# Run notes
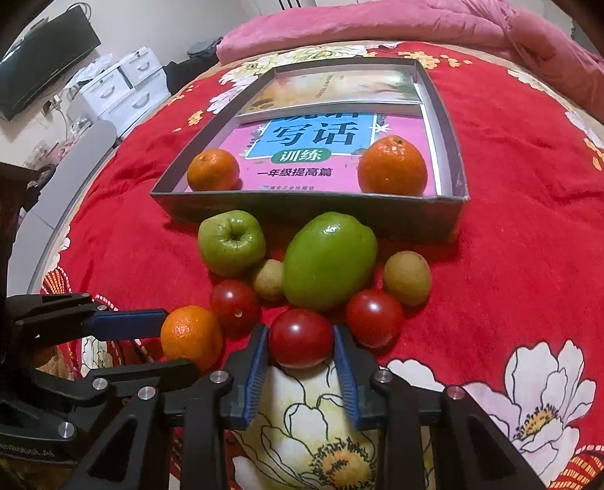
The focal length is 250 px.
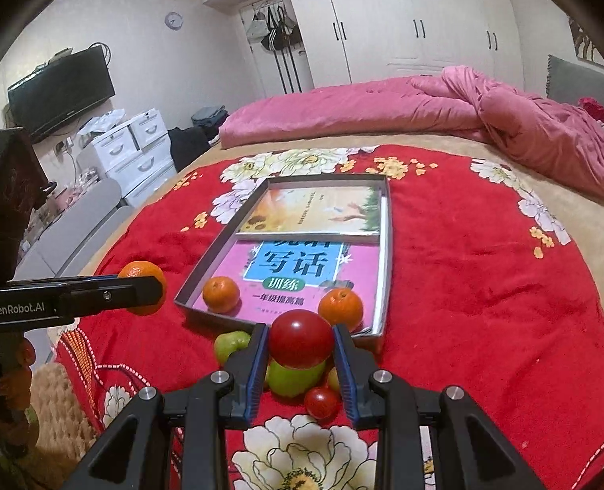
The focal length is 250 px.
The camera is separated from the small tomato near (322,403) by 16.0 cm.
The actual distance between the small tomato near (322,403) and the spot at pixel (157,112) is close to 178.0 cm.
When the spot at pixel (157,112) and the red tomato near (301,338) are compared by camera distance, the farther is the spot at pixel (157,112).
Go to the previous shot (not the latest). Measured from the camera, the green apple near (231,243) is 12.6 cm away.
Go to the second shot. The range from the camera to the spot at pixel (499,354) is 14.9 cm.
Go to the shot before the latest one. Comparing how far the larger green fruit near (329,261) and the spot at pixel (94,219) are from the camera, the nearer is the larger green fruit near (329,261).
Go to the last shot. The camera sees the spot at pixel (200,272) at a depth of 29.2 cm.
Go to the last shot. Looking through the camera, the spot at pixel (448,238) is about 27.3 cm away.
